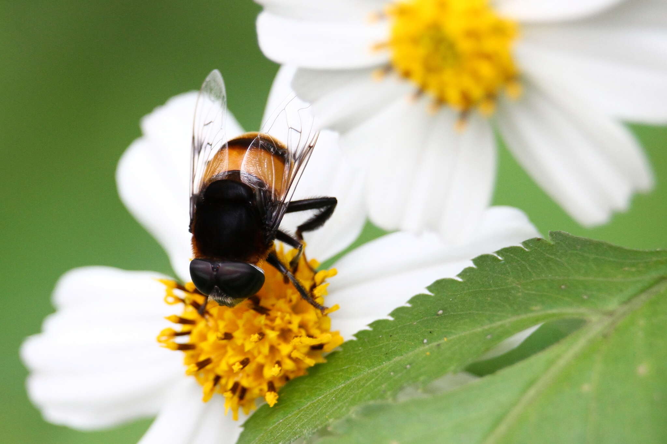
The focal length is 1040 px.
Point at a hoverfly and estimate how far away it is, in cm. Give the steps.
Position in the image: (247, 197)
Edge pixels: (219, 73), (237, 303)
Size in the image = √((237 − 219)² + (303 − 73)²) = 231 px
Real size ≈ 1.3 cm
Depth = focal length × real size ÷ size in the image = 1040 × 1.3 ÷ 231 = 5.9 cm
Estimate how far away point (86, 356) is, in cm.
6.4
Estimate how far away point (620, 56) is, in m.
0.04
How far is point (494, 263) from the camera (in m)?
0.05
